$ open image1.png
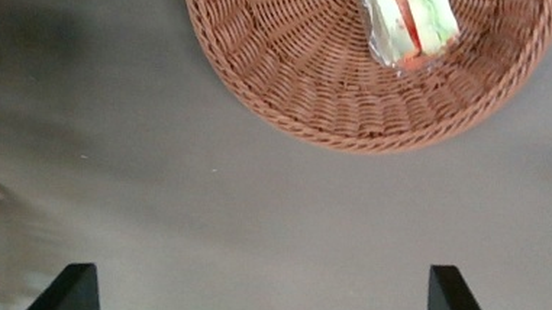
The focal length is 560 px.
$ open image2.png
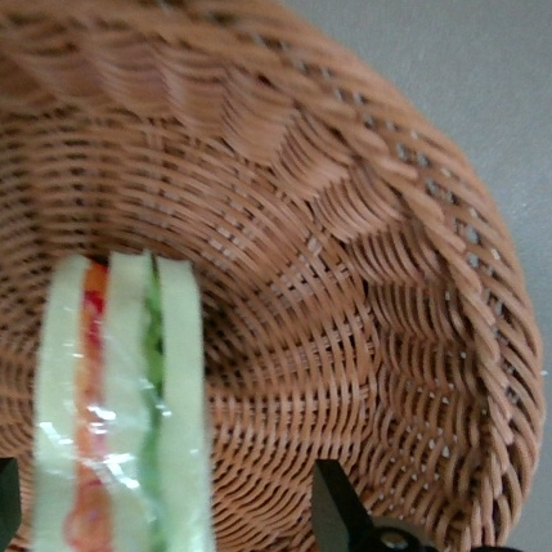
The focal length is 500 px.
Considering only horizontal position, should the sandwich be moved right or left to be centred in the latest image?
right

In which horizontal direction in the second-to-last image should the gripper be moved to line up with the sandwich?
right

